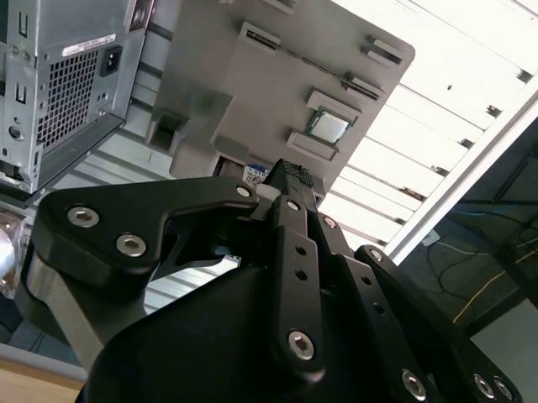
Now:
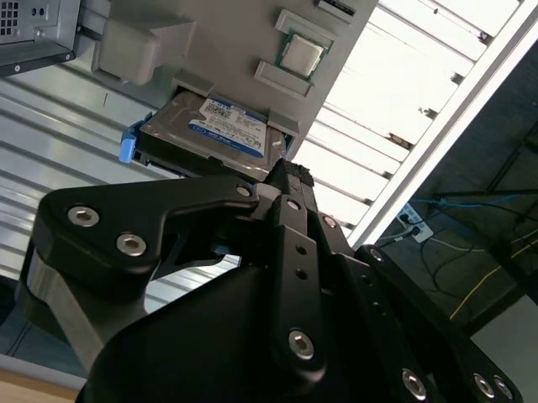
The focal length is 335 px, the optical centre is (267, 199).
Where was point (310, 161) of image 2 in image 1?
[332, 209]
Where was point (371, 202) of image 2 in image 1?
[386, 243]
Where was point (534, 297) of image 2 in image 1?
[534, 301]
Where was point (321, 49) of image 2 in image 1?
[346, 123]
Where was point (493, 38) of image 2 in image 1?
[500, 111]
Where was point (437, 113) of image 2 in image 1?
[448, 172]
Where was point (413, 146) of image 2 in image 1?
[425, 198]
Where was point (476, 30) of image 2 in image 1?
[485, 105]
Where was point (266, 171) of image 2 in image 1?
hidden
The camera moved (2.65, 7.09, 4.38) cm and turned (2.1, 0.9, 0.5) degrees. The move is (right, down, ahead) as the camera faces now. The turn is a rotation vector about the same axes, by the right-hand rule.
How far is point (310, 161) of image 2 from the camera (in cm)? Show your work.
Same point in image 1: (332, 209)
Lens distortion: small
Without the rotation = (332, 209) rotated by (-2.1, -0.9, -0.5) degrees = (327, 221)
Disparity in y = 221 - 161 = 60 px
Pixels from centre = 221 - 199 = 22 px
Depth = (focal length · move down - pixels from centre · move ahead) / disparity = (335 · 7.09 - 22 · 4.38) / 60 = (2375.15 - 96.36) / 60 = 2278.79 / 60 = 38.0 cm
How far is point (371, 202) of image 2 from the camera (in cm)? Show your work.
Same point in image 1: (386, 243)
Lens distortion: small
Without the rotation = (386, 243) rotated by (-2.1, -0.9, -0.5) degrees = (381, 254)
Disparity in y = 254 - 202 = 52 px
Pixels from centre = 254 - 199 = 55 px
Depth = (focal length · move down - pixels from centre · move ahead) / disparity = (335 · 7.09 - 55 · 4.38) / 52 = (2375.15 - 240.9) / 52 = 2134.25 / 52 = 41.0 cm
